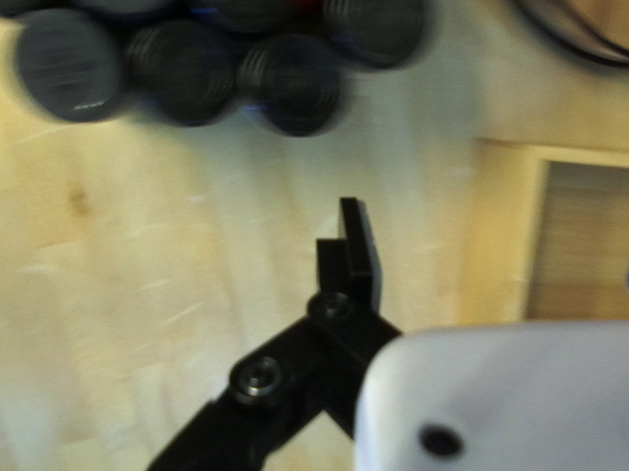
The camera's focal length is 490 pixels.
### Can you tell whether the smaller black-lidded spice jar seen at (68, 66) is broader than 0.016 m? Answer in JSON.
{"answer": true}

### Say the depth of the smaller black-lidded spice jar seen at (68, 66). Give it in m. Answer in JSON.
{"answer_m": 0.188}

